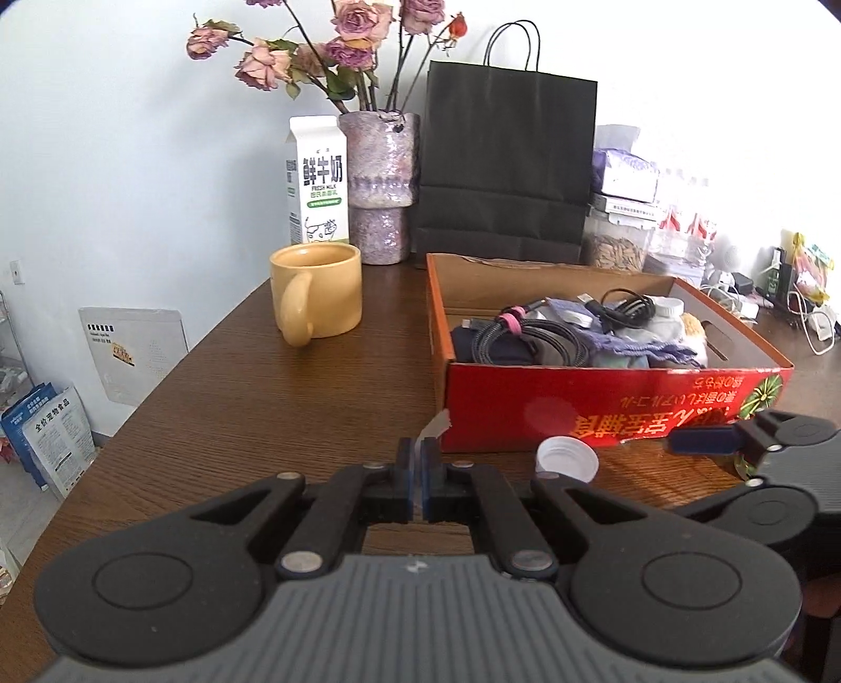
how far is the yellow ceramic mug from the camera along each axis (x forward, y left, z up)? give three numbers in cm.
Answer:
(35.3, 9.4, 6.7)
